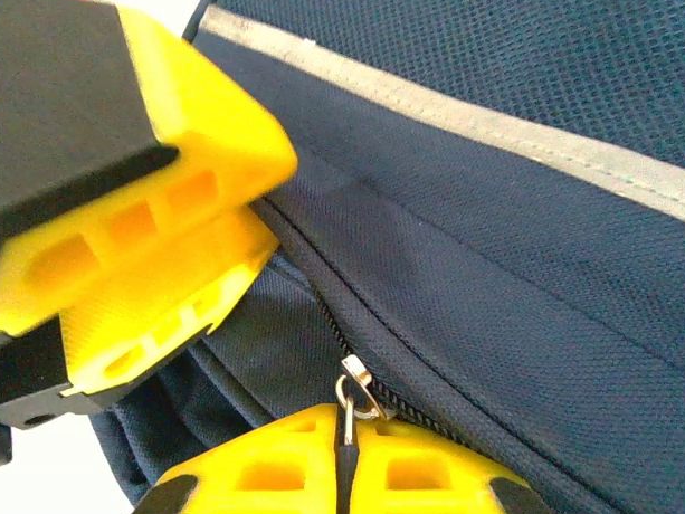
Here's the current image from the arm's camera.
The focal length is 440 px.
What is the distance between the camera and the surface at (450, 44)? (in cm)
That's 9.6 centimetres.
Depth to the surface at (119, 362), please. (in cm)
Roughly 9.0 centimetres from the viewpoint.
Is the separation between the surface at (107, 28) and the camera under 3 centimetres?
no
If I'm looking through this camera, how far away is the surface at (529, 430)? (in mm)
Roughly 68 millimetres from the viewpoint.
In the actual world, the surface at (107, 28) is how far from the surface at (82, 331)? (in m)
Looks like 0.054 metres.
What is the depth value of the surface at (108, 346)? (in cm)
Close to 8.4 centimetres.
